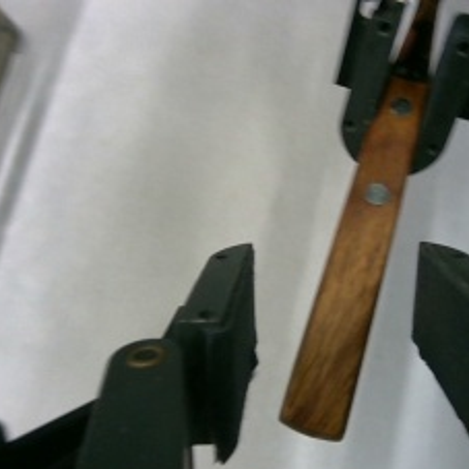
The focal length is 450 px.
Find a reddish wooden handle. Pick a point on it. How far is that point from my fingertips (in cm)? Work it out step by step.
Where the fingertips would meet: at (337, 278), depth ≈ 11.4 cm
Reddish wooden handle: at (317, 408), depth ≈ 10.4 cm
Forward = object depth - fingertip depth = 10.4 - 11.4 = -1.0 cm
Right of the fingertips ≈ -0.5 cm
Down from the fingertips ≈ 3.0 cm
Distance = sqrt(forward^2 + right^2 + down^2) = sqrt((-1.0)^2 + (-0.5)^2 + 3.0^2) = 3.2 cm
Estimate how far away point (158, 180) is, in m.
0.186
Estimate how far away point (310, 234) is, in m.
0.175
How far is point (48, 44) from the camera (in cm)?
20.8
